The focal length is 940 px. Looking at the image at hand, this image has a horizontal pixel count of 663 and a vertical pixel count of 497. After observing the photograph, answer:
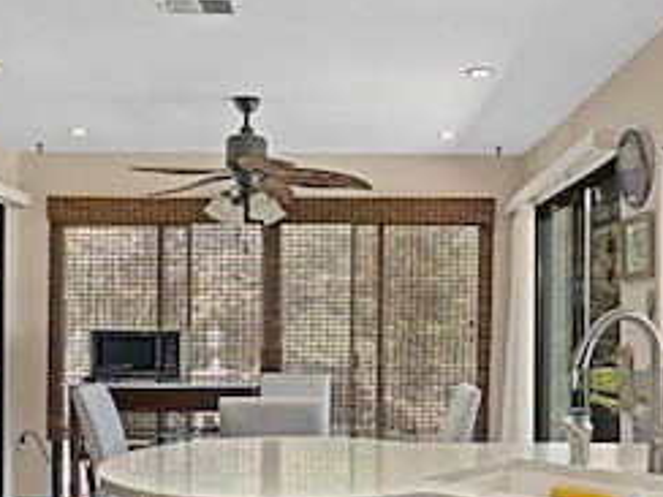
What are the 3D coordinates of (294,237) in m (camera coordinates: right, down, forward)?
(-0.25, -0.06, 6.64)

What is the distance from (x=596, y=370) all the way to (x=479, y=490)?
2695 mm

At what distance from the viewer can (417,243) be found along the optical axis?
667 cm

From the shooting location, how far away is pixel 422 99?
16.3 feet

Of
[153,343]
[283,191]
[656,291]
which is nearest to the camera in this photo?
[656,291]

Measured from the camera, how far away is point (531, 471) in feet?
8.00

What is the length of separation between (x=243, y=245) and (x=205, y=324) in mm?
611

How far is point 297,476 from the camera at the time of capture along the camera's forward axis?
230 cm

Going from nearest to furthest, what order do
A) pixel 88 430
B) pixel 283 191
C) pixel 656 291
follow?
1. pixel 656 291
2. pixel 88 430
3. pixel 283 191

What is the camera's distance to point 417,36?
3.91m

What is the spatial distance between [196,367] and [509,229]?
2.36 meters

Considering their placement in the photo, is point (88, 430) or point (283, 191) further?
point (283, 191)

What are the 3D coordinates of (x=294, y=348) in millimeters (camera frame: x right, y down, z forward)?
(-252, 710, 6567)

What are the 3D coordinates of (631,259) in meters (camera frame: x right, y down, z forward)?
(1.27, 0.05, 3.97)

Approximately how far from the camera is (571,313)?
17.6 ft

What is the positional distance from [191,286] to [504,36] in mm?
3397

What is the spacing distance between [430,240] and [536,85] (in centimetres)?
216

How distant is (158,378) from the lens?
6310mm

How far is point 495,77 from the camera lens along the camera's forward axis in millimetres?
4520

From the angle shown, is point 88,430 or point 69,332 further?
point 69,332

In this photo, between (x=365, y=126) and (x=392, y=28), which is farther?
(x=365, y=126)

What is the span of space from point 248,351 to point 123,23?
10.4 ft

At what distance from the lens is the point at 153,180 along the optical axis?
668 centimetres
